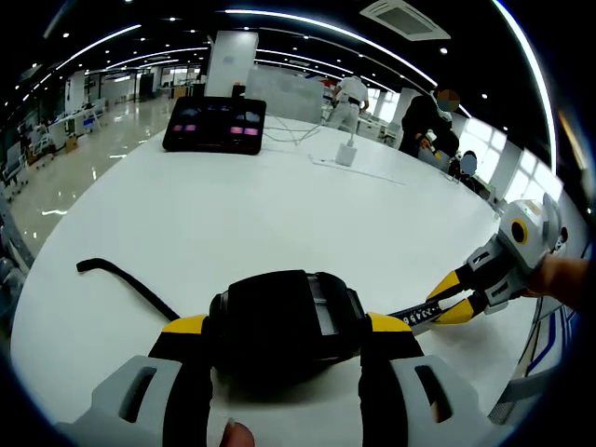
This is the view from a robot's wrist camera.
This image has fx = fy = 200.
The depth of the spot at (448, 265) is 25.9 centimetres.
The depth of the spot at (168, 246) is 17.8 centimetres.
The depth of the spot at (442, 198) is 55.8 centimetres.
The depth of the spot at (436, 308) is 16.4 centimetres.
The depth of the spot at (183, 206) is 23.2 centimetres.
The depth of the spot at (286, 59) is 451.8 centimetres.
